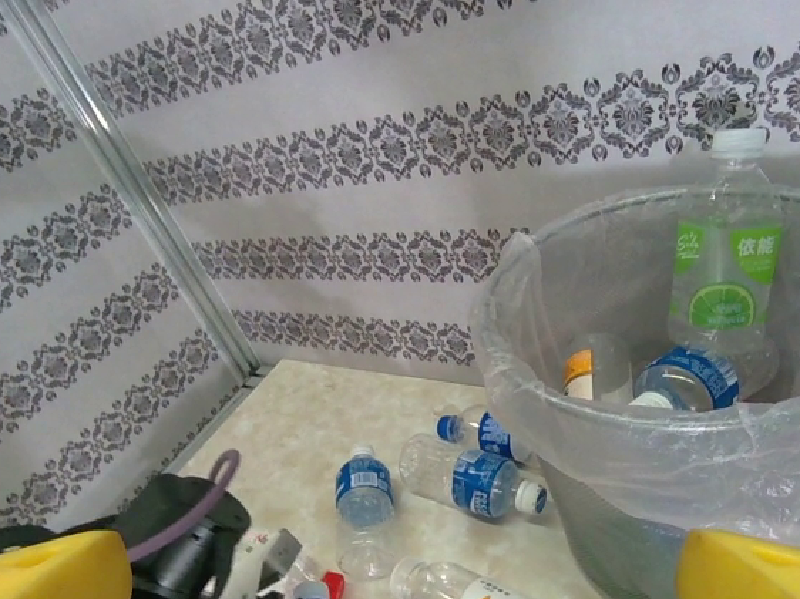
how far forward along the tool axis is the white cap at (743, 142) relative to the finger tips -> 0.329 meters
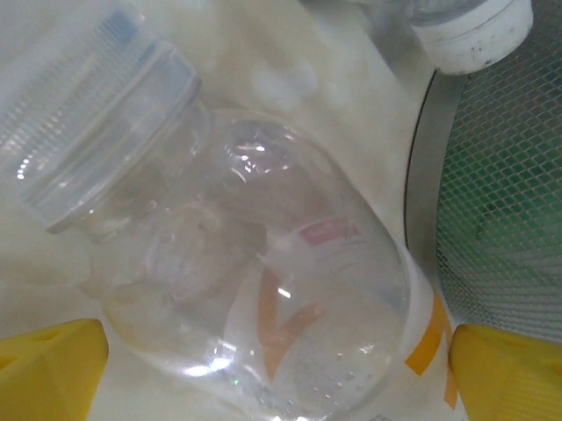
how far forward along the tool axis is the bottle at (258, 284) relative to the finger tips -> 0.024 meters
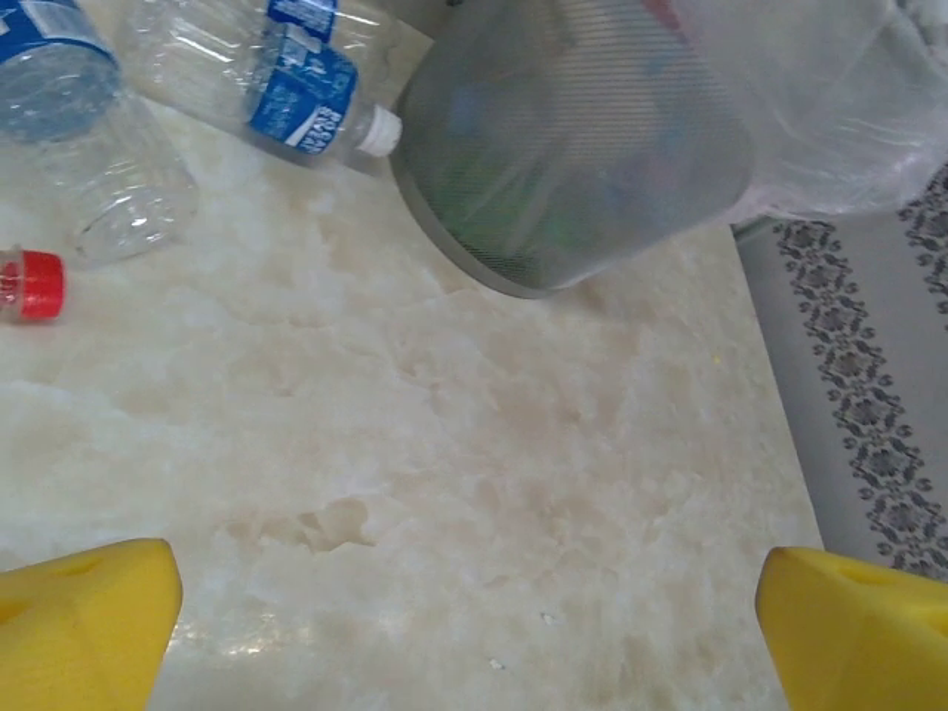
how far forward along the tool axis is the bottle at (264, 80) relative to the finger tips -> 0.293 meters
